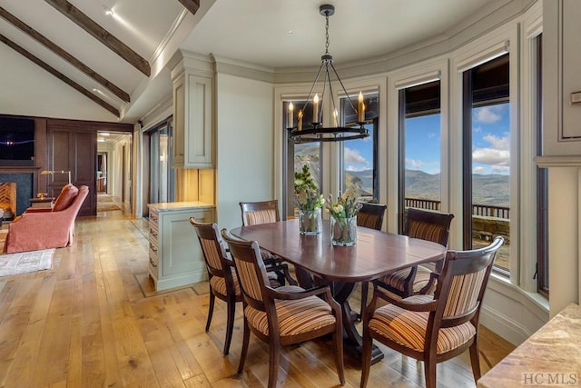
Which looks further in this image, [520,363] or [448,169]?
[448,169]

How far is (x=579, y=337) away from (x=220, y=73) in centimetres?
387

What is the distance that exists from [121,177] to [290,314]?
41.5 ft

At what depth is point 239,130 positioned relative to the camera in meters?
3.97

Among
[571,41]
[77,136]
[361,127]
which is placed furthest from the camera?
[77,136]

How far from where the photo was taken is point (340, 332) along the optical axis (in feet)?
6.20

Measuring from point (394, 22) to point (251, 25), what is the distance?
1.37m

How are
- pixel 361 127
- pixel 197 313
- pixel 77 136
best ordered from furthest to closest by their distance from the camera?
pixel 77 136 → pixel 197 313 → pixel 361 127

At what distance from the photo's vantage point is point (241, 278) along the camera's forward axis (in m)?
1.91

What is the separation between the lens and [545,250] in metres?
2.28

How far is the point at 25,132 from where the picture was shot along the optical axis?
25.5ft

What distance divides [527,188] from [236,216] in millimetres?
3006

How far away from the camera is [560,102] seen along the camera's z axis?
135 cm

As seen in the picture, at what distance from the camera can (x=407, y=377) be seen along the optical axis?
2014mm

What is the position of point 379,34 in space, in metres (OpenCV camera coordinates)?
(0.91, -1.64, 3.19)

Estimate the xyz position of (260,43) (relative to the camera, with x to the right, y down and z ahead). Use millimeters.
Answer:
(-335, -1659, 3410)

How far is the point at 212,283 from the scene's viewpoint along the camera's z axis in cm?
252

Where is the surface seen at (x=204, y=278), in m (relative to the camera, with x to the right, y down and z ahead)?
(-1.06, 1.05, 3.85)

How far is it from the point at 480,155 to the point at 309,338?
2346 mm

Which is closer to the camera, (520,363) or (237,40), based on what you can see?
(520,363)

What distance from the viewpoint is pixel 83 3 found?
4.17 metres

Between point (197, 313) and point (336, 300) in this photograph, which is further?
point (197, 313)

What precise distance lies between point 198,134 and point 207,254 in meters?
1.91
